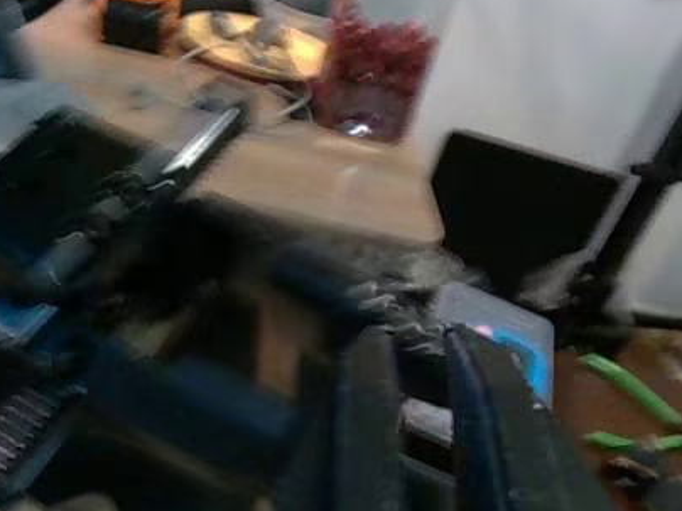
What's the spatial distance between the spot at pixel (652,444) and the spot at pixel (27,103)?
Options: 44 centimeters | 74 centimeters | 125 centimeters

44 centimeters

From where the camera stands, is the spot at pixel (421,2) or the spot at pixel (178,181) closer?
Options: the spot at pixel (421,2) | the spot at pixel (178,181)

the spot at pixel (178,181)

How far is the spot at pixel (421,2) away from the spot at pixel (4,230)?
Options: 58 centimeters | 29 centimeters | 115 centimeters | 229 centimeters

58 centimeters

At what distance from the camera does the spot at pixel (652,444) appear?
Options: 46 centimeters | 140 centimeters | 80 centimeters | 245 centimeters

46 centimeters

Is the camera more than 30 centimeters away from the spot at pixel (620,489)?
Options: Yes | No

Yes

How far is it from the spot at pixel (178,181) over to the spot at pixel (620,489)?
Options: 62 centimeters | 37 centimeters | 22 centimeters | 103 centimeters

37 centimeters

Depth check: which is nearer the camera, the spot at pixel (4,230) or the spot at pixel (208,98)?
Options: the spot at pixel (208,98) | the spot at pixel (4,230)

the spot at pixel (4,230)

